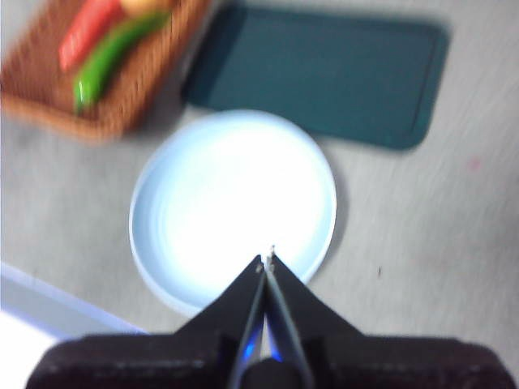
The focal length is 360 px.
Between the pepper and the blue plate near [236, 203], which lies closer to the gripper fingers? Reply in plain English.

Between the pepper and the blue plate, the closer to the fingers is the blue plate.

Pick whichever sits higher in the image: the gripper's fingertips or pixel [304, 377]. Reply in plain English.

In the image, the gripper's fingertips appear higher than pixel [304, 377].

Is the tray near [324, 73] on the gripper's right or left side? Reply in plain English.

Measured against the claw, the tray lies right.

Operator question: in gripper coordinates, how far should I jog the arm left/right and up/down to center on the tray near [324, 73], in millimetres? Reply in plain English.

To line the gripper up with the tray near [324, 73] in its own frame, it should move 63 millimeters to the right and 51 millimeters up.

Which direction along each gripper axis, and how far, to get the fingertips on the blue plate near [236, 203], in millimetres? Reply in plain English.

The hand-frame displacement from the fingertips to the blue plate near [236, 203] is 29 millimeters to the left, 69 millimeters down and 219 millimeters forward.

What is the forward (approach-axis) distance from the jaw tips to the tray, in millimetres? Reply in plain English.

The axial distance from the jaws to the tray is 294 millimeters.

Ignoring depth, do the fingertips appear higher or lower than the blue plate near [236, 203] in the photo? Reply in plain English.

In the photo, the fingertips appear lower than the blue plate near [236, 203].

